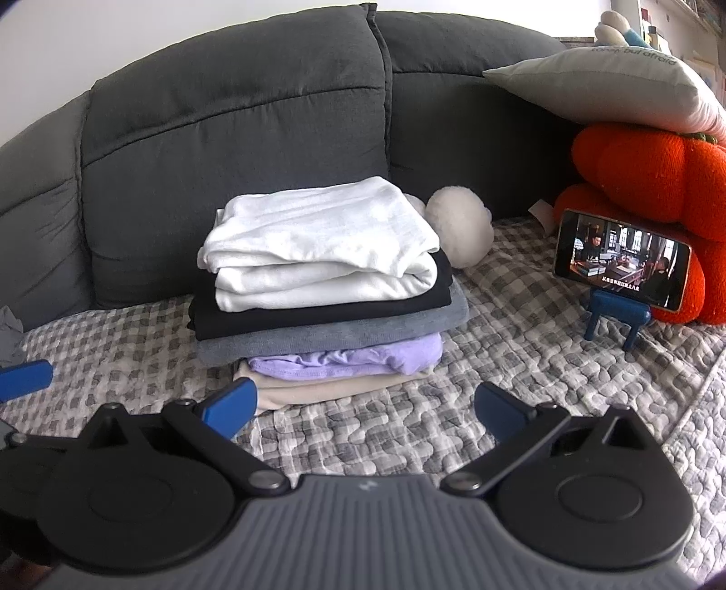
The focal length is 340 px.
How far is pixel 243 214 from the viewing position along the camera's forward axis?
0.306 meters

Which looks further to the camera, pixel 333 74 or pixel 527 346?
pixel 333 74

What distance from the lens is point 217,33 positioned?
41.4 centimetres

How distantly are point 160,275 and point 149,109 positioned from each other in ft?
0.957

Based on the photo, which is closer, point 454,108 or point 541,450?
point 541,450

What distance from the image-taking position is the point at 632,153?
0.932ft

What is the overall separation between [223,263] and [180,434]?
7.16 inches

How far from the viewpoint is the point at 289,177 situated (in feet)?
1.452

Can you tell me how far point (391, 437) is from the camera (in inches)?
10.56

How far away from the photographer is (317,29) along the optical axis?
0.419 metres

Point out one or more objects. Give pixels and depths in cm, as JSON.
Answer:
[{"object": "white plush ball", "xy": [463, 232], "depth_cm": 40.2}, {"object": "grey pillow", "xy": [604, 86], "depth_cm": 28.0}, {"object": "phone", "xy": [624, 263], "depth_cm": 27.7}]

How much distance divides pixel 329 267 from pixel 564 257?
0.252m

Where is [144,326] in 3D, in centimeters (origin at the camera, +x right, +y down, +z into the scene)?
(-32.7, 3.8, 42.5)

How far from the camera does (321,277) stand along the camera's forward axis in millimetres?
246

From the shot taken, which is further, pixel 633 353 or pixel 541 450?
pixel 633 353

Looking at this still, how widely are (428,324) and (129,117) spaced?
595 mm

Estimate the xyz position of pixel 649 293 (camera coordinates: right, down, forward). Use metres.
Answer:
(0.303, -0.008, 0.263)

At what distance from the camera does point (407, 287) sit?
0.269 m
